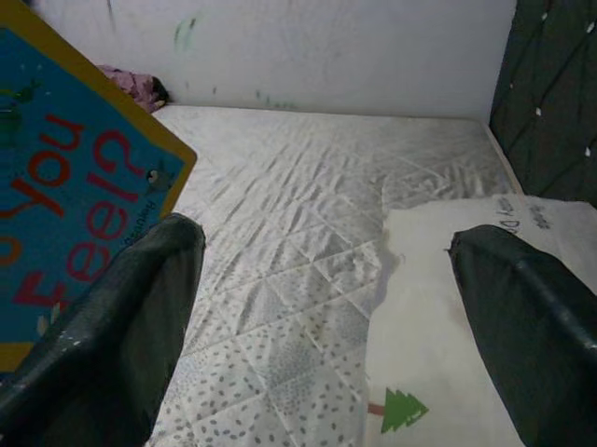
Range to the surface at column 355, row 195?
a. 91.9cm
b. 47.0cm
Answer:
a
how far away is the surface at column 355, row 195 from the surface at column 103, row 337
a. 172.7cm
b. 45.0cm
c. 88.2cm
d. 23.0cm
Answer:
c
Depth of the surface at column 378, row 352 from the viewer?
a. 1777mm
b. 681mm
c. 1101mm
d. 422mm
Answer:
d
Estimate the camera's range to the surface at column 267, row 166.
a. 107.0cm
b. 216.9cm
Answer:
a
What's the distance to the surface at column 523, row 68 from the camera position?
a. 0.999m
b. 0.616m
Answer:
a
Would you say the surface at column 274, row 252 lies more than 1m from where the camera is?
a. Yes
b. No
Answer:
b
